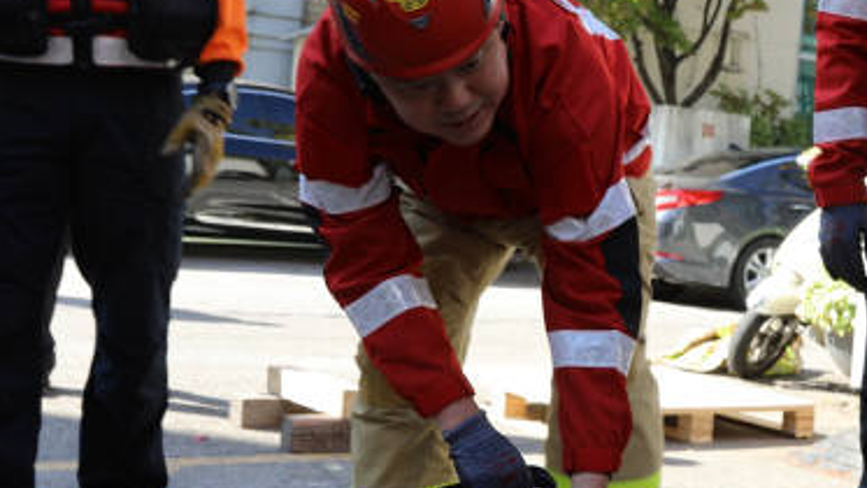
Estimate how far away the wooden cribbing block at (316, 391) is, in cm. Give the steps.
Edges: (265, 384), (356, 396)
Actual size ~ 34.8 cm
Size in pixels = sqrt((356 - 265)**2 + (396 - 384)**2) = 92 px
Focal length ~ 1610 px
Distance from the camera = focal length * actual size / size in pixels = 1610 * 34.8 / 92 = 609.0 cm
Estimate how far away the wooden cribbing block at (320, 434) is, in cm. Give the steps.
Edges: (280, 434), (350, 434)
Actual size ~ 25.8 cm
Size in pixels = 350 - 280 = 70 px
Distance from the camera = focal length * actual size / size in pixels = 1610 * 25.8 / 70 = 593.4 cm
